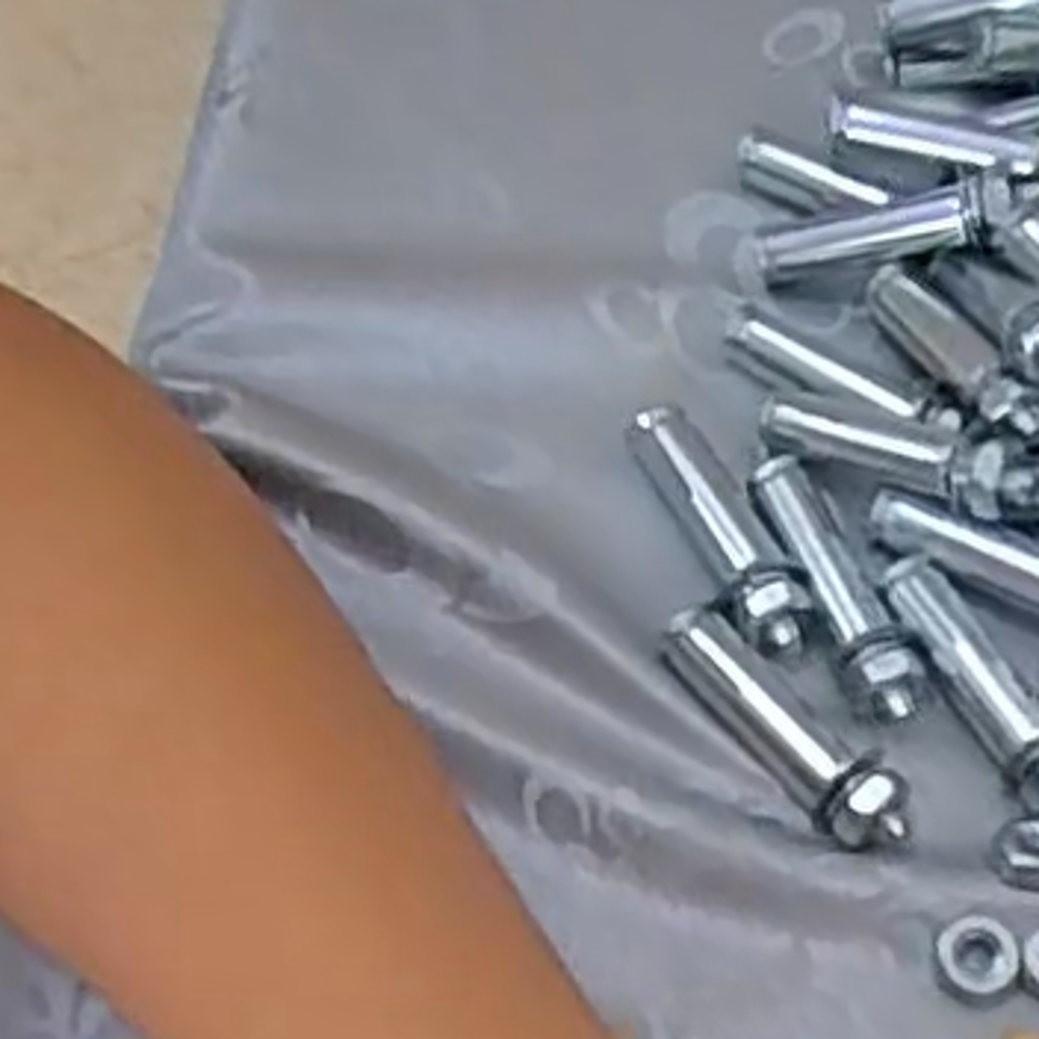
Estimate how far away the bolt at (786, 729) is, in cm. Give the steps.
Opposite edges: (665, 632), (903, 843)
Actual span: about 5.5 cm
Apparent span = sqrt((903 - 665)^2 + (843 - 632)^2) = 318 px
Focal length: about 1840 px
Distance from the camera = focal length * actual span / apparent span = 1840 * 5.5 / 318 = 31.8 cm
